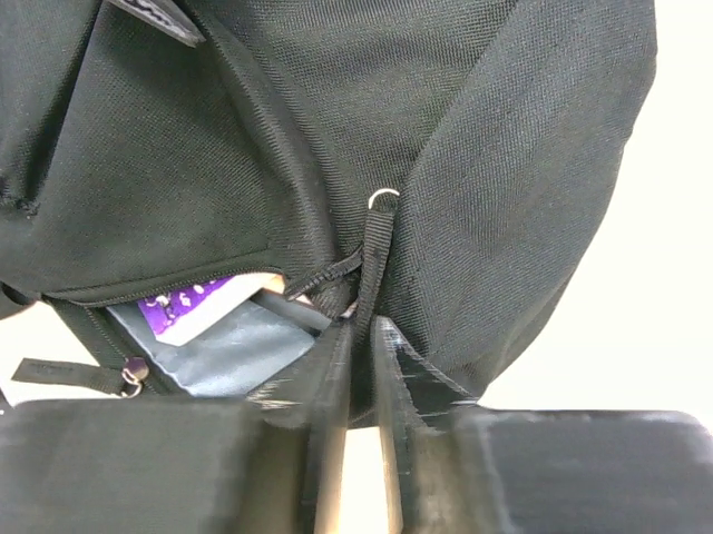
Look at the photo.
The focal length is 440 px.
depth at point column 264, row 335 (cm) ... 20.6
point column 306, row 374/point column 101, row 361 closer to camera ... point column 306, row 374
straight-line distance point column 306, row 374 to point column 101, row 361 (cm) ... 15.2
point-to-point distance point column 333, row 48–point column 264, row 335 (cm) ... 12.6
farther target (point column 518, row 97, point column 22, row 343) ... point column 22, row 343
real distance point column 518, row 97 to point column 573, row 397 (cm) ... 14.1
